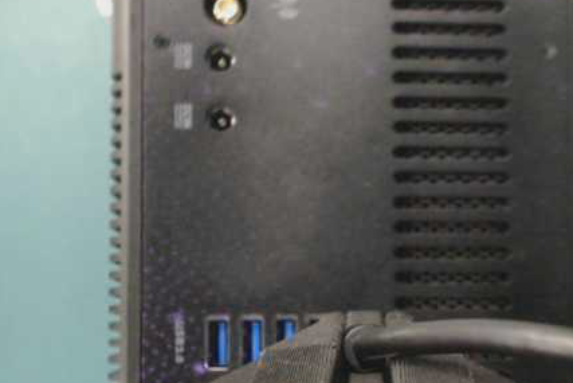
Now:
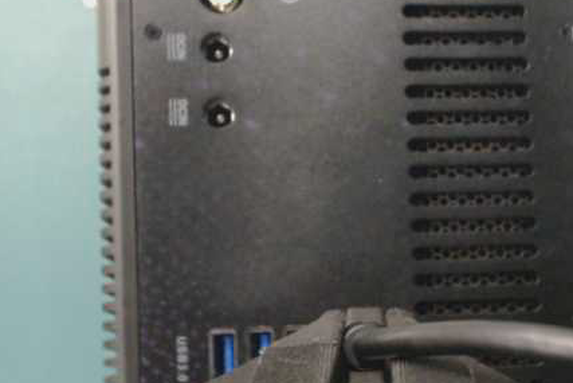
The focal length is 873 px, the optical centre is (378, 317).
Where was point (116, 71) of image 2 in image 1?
[127, 77]
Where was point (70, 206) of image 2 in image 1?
[90, 191]
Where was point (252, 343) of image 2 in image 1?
[244, 329]
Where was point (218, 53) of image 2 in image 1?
[221, 62]
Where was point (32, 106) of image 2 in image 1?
[58, 96]
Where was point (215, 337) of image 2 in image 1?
[210, 323]
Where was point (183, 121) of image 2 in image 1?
[187, 124]
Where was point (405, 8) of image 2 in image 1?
[395, 25]
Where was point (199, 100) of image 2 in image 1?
[202, 105]
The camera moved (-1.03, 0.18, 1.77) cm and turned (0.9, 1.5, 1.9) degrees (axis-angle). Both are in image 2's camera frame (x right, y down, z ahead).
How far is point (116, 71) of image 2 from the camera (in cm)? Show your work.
In image 1: (127, 77)
Lens distortion: small
Without the rotation = (127, 77) rotated by (-0.9, -1.5, -1.9) degrees = (96, 99)
Shift in y = 99 − 71 = 28 px
Pixels from centre = 99 − 317 = -218 px
Depth = (focal length × move down − pixels from centre × move ahead) / shift = (873 × 0.18 − (-218) × 1.77) / 28 = (157.14 − (-385.86)) / 28 = 543 / 28 = 19.4 cm
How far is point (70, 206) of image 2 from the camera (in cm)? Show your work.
In image 1: (90, 191)
Lens distortion: small
Without the rotation = (90, 191) rotated by (-0.9, -1.5, -1.9) degrees = (61, 214)
Shift in x = 61 − 70 = -9 px, too small to triangulate
Estimated depth ≈ 40.3 cm
